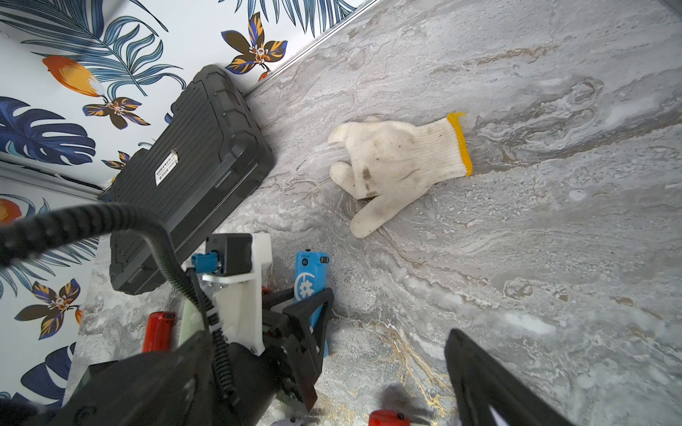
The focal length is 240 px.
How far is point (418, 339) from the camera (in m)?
0.241
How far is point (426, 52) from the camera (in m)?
0.336
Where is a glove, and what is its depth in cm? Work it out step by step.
Pixel: (403, 157)
Opposite edges: (337, 184), (467, 154)
Span in the image = √((467 - 337)² + (184 - 154)²) = 133 px
Real span ≈ 15.9 cm
Distance = focal length · real span / span in the image = 240 · 15.9 / 133 = 28.7 cm
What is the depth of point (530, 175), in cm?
23.7
